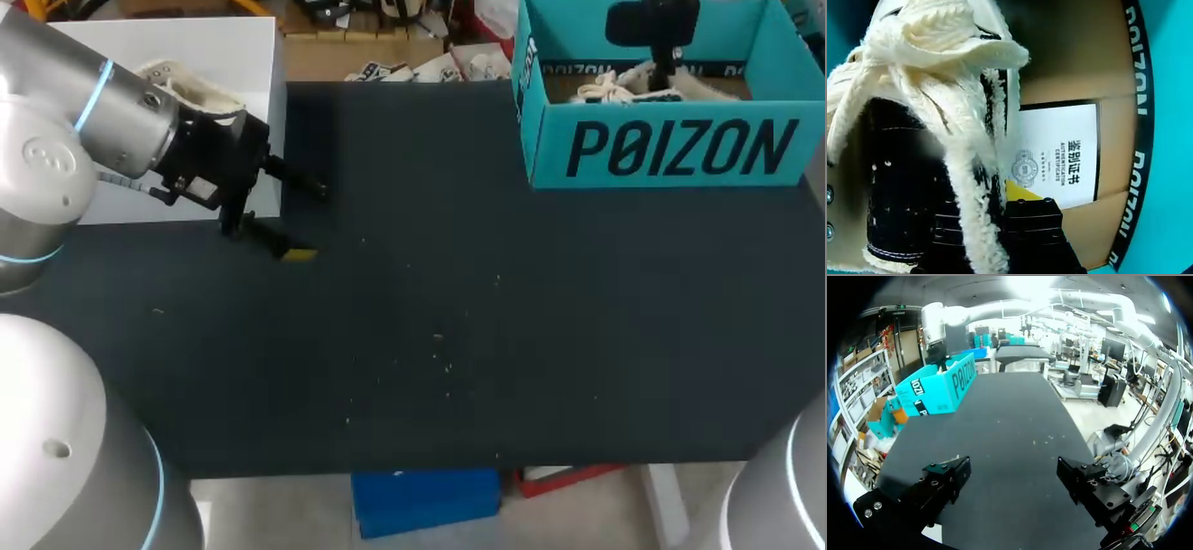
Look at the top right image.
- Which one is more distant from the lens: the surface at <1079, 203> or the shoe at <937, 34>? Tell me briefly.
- The surface at <1079, 203> is deeper.
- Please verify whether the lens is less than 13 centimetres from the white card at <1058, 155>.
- Nope.
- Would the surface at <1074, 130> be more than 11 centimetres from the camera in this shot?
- Yep.
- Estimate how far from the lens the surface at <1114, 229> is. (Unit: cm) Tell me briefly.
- Roughly 20.8 centimetres.
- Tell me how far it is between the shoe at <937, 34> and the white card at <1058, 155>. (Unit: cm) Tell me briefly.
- approx 15.8 centimetres
